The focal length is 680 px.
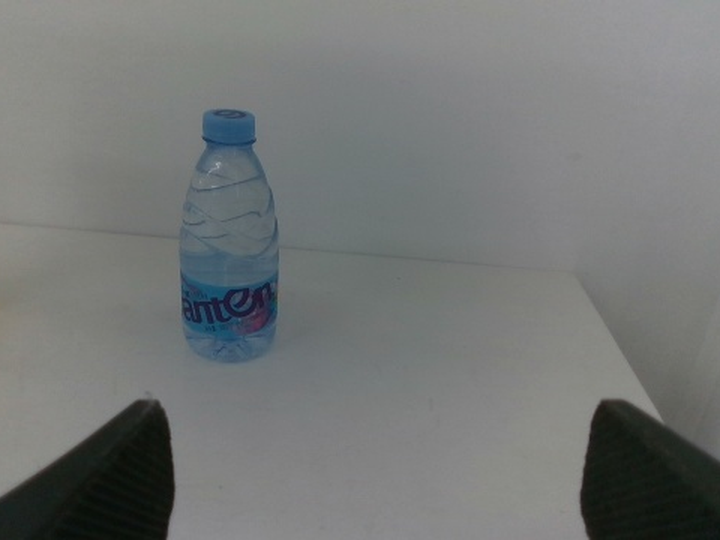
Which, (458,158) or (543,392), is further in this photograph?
(458,158)

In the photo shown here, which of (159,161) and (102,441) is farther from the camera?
(159,161)

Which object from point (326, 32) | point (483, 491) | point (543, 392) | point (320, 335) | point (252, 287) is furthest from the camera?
point (326, 32)

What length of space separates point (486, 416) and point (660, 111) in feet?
1.058

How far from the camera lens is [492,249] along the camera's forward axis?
64.6 centimetres

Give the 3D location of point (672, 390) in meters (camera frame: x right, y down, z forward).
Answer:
(0.321, 0.124, 0.713)

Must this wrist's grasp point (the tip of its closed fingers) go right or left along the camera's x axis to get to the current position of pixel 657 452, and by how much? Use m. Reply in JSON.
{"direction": "right", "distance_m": 0.039}

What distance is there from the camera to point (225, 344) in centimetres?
45.0

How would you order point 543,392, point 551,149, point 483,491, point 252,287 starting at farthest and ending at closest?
point 551,149, point 543,392, point 252,287, point 483,491

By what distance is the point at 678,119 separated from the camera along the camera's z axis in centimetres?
59.0

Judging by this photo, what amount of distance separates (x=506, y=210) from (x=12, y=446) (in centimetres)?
44.4

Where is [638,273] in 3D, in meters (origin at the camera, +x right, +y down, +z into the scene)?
(0.263, 0.004, 0.656)

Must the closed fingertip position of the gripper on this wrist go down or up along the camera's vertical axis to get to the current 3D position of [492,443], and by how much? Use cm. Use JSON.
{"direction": "down", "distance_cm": 7.2}

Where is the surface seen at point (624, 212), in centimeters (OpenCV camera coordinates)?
(24.0, -5.2, 62.8)

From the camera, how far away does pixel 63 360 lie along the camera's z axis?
444 millimetres

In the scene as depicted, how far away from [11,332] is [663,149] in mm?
545

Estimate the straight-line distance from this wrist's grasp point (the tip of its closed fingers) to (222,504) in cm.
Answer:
25.0

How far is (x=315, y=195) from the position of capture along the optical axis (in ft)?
2.047

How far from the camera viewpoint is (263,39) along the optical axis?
564mm

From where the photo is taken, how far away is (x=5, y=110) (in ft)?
1.943

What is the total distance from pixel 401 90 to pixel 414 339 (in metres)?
0.216

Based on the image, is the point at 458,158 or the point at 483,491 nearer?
the point at 483,491

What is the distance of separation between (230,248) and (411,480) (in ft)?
0.583

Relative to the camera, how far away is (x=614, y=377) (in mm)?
498

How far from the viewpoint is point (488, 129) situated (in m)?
0.595

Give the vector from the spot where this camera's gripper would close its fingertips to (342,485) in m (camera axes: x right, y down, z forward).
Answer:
(-0.012, 0.083, 0.246)

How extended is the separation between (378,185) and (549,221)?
0.161m
